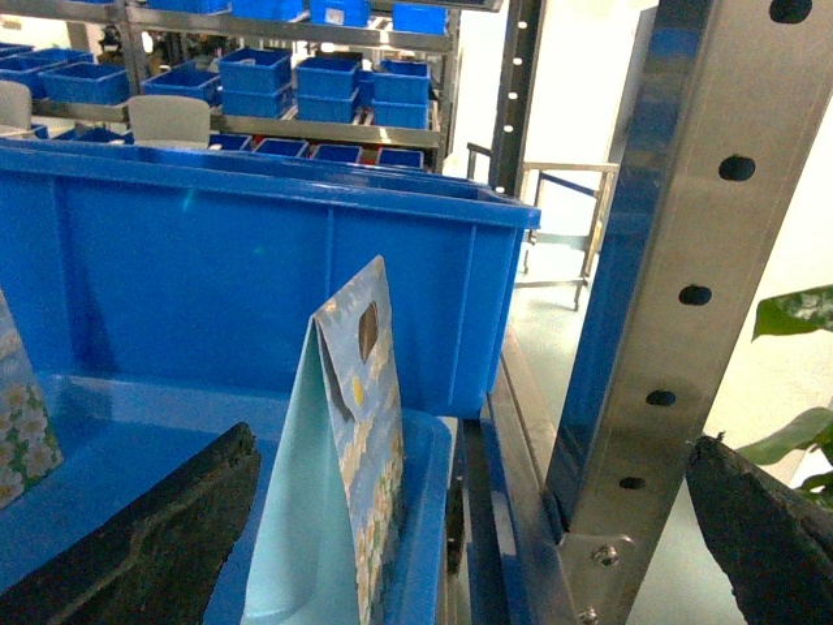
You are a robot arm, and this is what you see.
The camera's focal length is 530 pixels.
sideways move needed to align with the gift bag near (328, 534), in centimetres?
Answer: Left: 4.7 cm.
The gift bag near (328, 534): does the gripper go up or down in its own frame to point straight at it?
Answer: Down.
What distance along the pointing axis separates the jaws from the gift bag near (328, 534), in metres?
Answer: 0.054 m.
